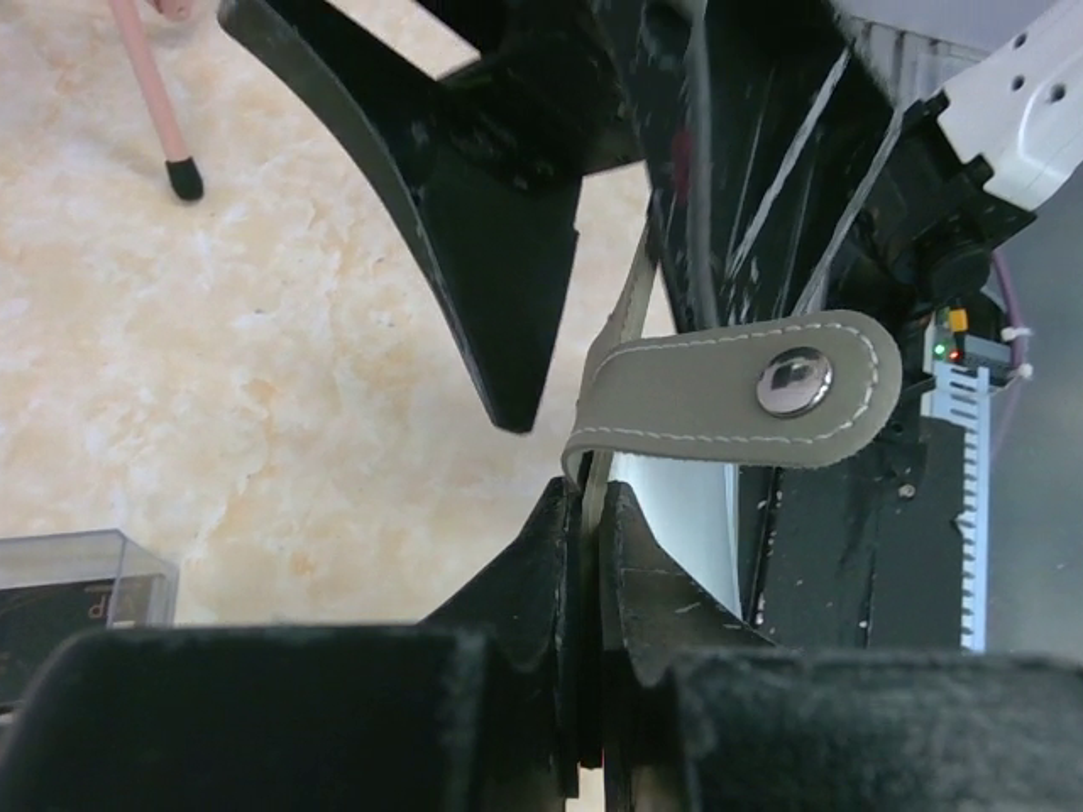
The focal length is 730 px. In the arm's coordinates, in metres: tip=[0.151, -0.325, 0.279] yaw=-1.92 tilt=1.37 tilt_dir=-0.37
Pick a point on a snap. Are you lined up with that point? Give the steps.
Snap: pixel (792, 381)
Going straight down, the gripper lands at: (589, 501)
Offset right in the picture ≈ 0.021 m
Offset up in the picture ≈ -0.010 m (measured in the arm's xy plane; from this camera angle, the point appears above the landing spot)
Picture right, in the arm's axes = (cos(yaw), sin(yaw)) = (cos(-1.92), sin(-1.92)) = (-0.342, -0.940)
Picture up, in the arm's axes = (-sin(yaw), cos(yaw)) = (0.940, -0.342)
Move = offset right × picture right + offset up × picture up = 0.021 × (-0.342, -0.940) + (-0.010) × (0.940, -0.342) = (-0.017, -0.016) m
Target = tip + move = (0.151, -0.325) + (-0.017, -0.016) = (0.134, -0.341) m
Distance to move = √((-0.017)² + (-0.016)²) = 0.023 m
Lined up (within 0.02 m)? 0.023 ≥ 0.02, so no
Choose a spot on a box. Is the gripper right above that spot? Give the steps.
Box: pixel (12, 559)
Going straight down, the gripper lands at: (589, 501)
Offset right in the picture ≈ -0.280 m
Offset up in the picture ≈ 0.055 m (measured in the arm's xy plane; from this camera angle, the point appears below the landing spot)
Picture right, in the arm's axes = (cos(yaw), sin(yaw)) = (cos(-1.92), sin(-1.92)) = (-0.342, -0.940)
Picture up, in the arm's axes = (-sin(yaw), cos(yaw)) = (0.940, -0.342)
Move = offset right × picture right + offset up × picture up = -0.280 × (-0.342, -0.940) + 0.055 × (0.940, -0.342) = (0.147, 0.244) m
Target = tip + move = (0.151, -0.325) + (0.147, 0.244) = (0.298, -0.081) m
Distance to move = √(0.147² + 0.244²) = 0.285 m
Lined up (within 0.02 m)? 0.285 ≥ 0.02, so no
